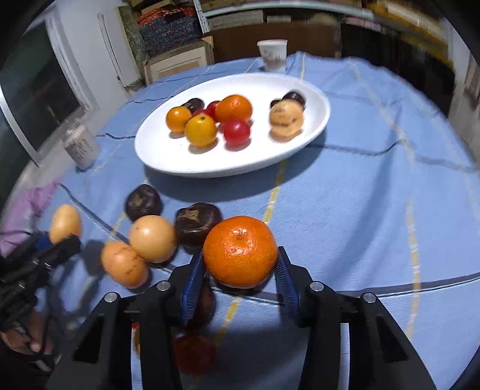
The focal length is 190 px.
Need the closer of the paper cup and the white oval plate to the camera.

the white oval plate

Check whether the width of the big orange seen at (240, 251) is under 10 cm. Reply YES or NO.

YES

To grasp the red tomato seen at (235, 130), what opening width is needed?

approx. 2.9 cm

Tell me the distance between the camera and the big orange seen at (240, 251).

approx. 9.9 cm

